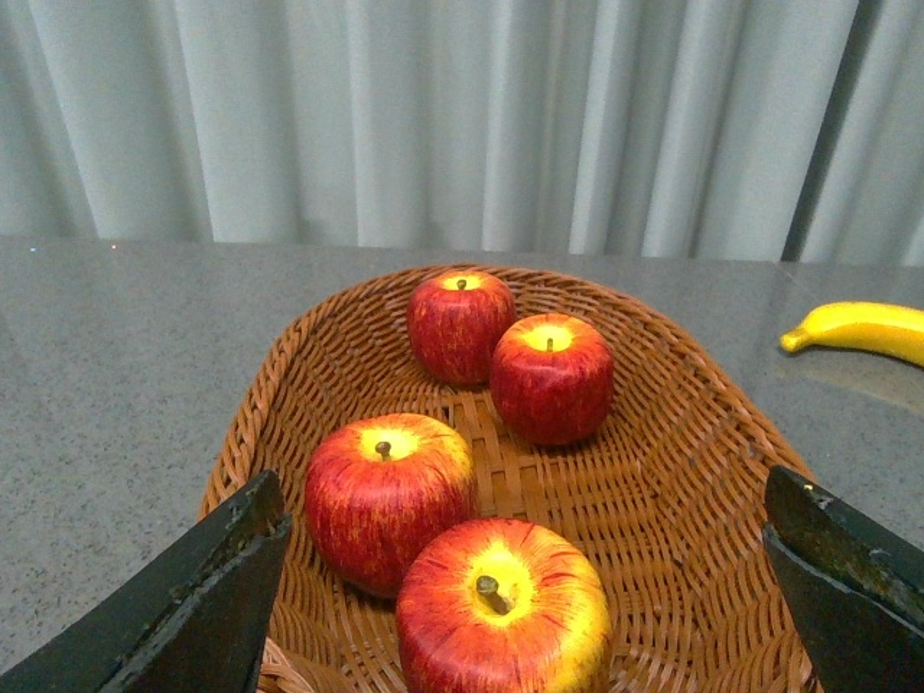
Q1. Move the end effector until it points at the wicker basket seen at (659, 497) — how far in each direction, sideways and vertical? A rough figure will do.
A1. right: 0.09m, down: 0.14m

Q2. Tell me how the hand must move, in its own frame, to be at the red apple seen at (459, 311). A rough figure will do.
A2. left: 0.01m, down: 0.08m, forward: 0.23m

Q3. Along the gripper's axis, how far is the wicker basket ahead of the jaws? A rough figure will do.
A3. 0.14m

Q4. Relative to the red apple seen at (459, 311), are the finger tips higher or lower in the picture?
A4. lower

